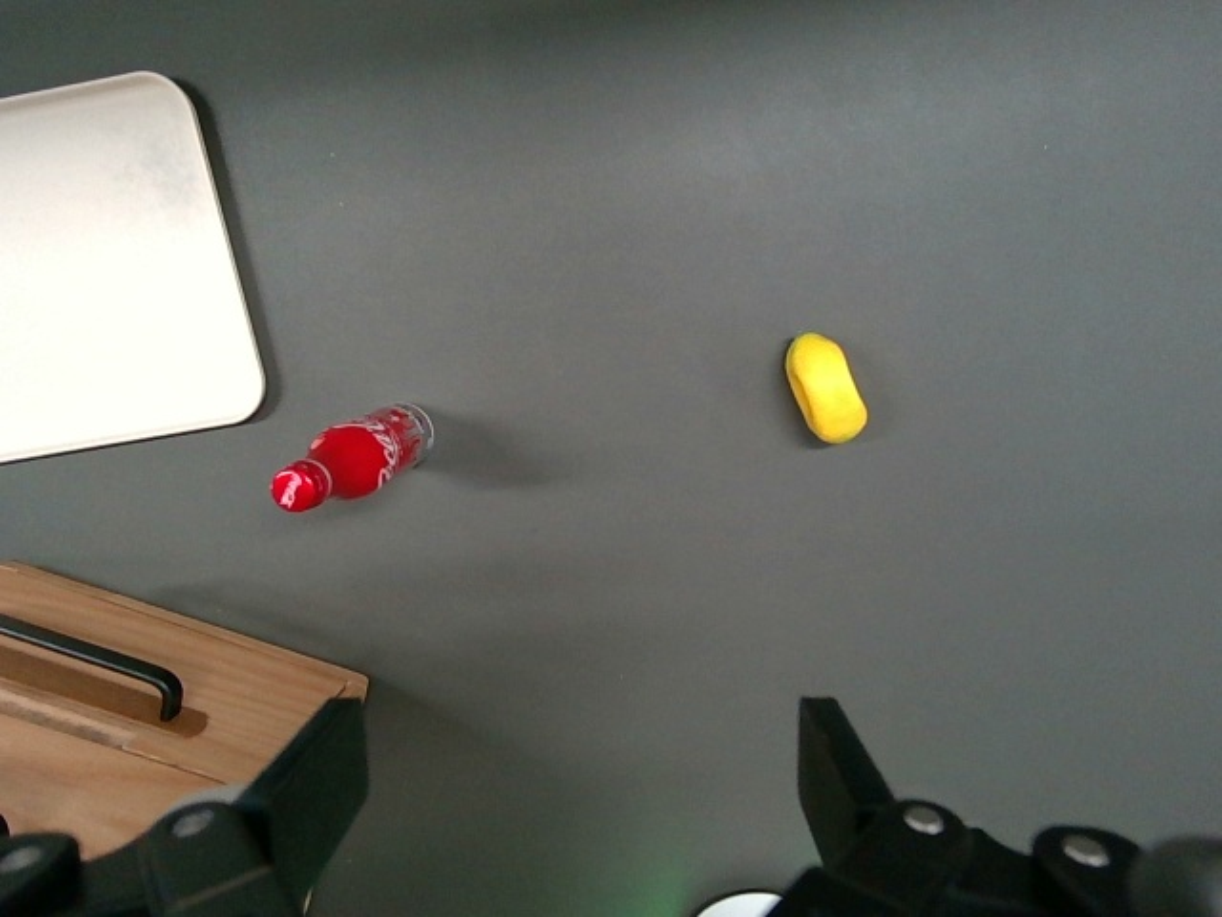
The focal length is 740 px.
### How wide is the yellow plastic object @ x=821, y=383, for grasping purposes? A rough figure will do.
41 millimeters

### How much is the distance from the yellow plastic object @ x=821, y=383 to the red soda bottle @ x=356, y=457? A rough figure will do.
Close to 325 millimeters.

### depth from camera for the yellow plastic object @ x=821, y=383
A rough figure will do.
Its depth is about 531 millimeters.

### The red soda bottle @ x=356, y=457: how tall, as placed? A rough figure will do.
It stands 185 millimeters high.

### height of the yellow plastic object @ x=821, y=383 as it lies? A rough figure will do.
Its top is 54 millimeters up.

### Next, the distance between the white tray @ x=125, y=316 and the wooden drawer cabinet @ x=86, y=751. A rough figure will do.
Straight line: 331 millimeters.

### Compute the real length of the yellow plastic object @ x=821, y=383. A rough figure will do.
Estimated 87 millimeters.

